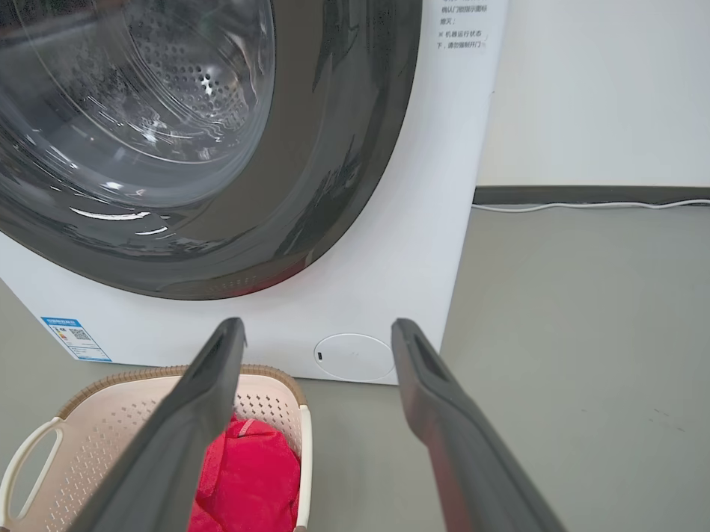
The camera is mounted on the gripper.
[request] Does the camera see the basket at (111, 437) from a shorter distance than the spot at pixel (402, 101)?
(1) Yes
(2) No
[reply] 2
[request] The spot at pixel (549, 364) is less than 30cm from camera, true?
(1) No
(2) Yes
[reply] 1
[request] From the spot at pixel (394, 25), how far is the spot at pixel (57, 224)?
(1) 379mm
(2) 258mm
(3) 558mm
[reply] 1
